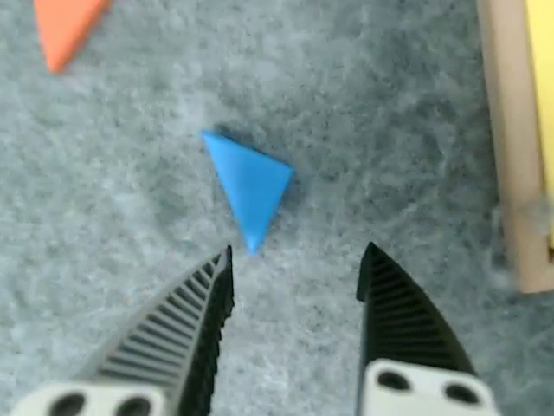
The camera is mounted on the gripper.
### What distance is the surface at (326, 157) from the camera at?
14.5 centimeters

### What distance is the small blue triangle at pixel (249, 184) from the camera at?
14.2 centimeters

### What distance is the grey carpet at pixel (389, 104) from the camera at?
14.0 centimeters

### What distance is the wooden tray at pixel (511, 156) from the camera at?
13.1 centimeters

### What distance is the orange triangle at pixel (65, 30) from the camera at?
14.2 centimeters

